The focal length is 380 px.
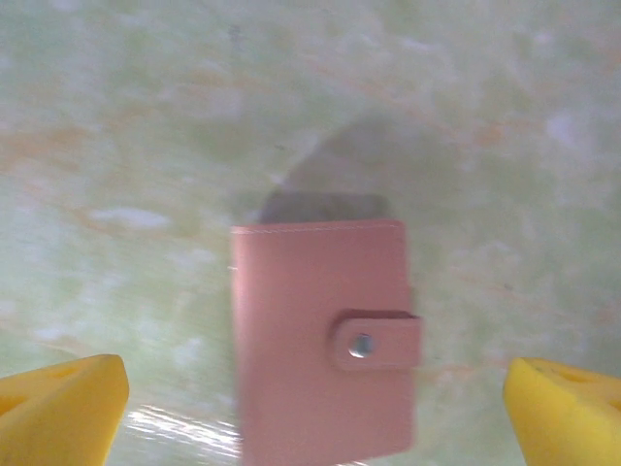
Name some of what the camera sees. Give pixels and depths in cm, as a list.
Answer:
- card holder (324, 339): 15.8 cm

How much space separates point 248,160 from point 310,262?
5.3 centimetres

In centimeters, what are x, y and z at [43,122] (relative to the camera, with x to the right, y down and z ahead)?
(-10.6, -4.4, 15.0)

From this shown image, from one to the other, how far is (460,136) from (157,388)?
0.604ft

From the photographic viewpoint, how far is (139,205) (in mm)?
159

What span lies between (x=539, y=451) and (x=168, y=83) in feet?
0.57

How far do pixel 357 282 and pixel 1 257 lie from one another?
14.3 centimetres

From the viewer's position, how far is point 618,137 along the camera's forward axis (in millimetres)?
210

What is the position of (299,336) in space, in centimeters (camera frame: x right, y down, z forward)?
(-0.5, 4.3, 15.7)

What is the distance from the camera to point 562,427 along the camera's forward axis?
7.3 centimetres

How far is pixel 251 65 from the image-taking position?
16.7 centimetres

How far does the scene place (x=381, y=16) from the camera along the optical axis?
0.18m

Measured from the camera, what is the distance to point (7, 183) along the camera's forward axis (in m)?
0.15

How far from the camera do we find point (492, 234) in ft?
0.64

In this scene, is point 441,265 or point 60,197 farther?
point 441,265

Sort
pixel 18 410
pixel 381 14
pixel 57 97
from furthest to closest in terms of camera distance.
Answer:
pixel 381 14 > pixel 57 97 > pixel 18 410

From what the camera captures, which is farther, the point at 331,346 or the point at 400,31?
the point at 400,31

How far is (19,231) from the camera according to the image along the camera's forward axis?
0.15m
